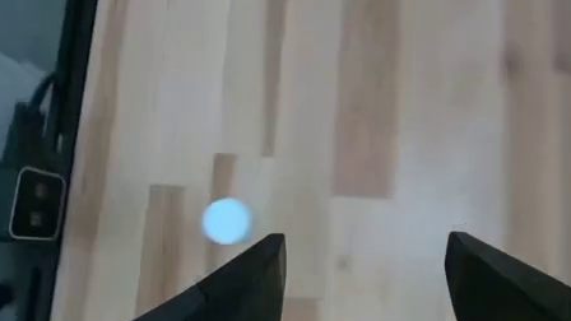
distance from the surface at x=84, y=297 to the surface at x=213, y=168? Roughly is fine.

12 cm

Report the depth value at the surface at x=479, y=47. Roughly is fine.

33 cm

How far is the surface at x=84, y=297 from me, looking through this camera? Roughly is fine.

29 cm

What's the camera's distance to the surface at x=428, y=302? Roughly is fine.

29 cm

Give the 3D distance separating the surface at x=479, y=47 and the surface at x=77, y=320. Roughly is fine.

36 cm

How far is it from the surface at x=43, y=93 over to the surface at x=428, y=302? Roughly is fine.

31 cm

